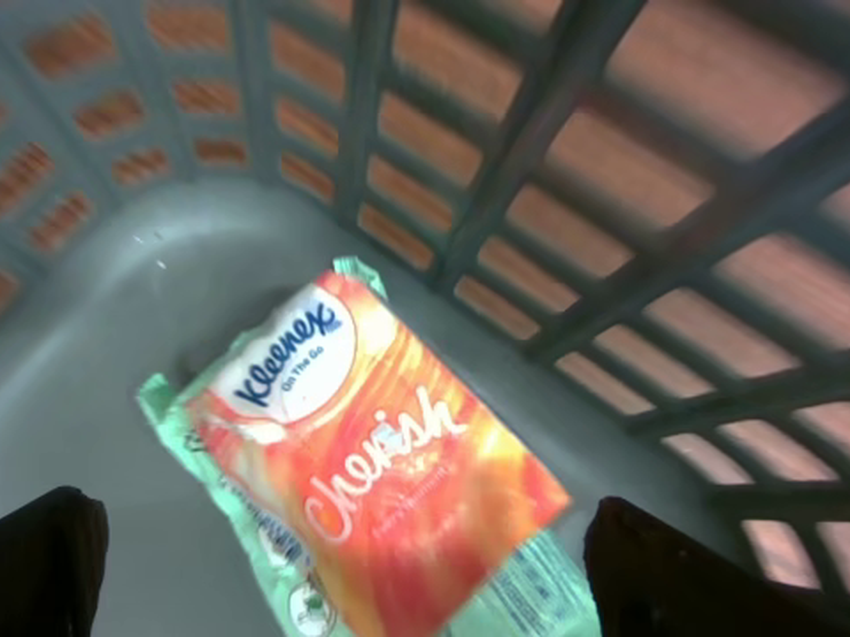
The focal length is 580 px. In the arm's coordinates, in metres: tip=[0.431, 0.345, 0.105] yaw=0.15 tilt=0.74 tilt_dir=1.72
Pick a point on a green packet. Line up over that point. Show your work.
Green packet: at (533, 602)
Spot straight below the gripper: (334, 516)
Error right in the image: about 0.047 m
Error up in the image: about -0.020 m
Image right, in the arm's axes = (cos(yaw), sin(yaw)) = (cos(0.15), sin(0.15)) = (0.989, 0.149)
Image up, in the arm's axes = (-sin(yaw), cos(yaw)) = (-0.149, 0.989)
Move = error right * image right + error up * image up = 0.047 * (0.989, 0.149) + (-0.020) * (-0.149, 0.989) = (0.049, -0.013) m
New position = tip + move = (0.431, 0.345) + (0.049, -0.013) = (0.480, 0.332) m
Distance to move = sqrt(0.049^2 + (-0.013)^2) = 0.051 m
Lined up already (within 0.02 m)? 0.051 >= 0.02, so no
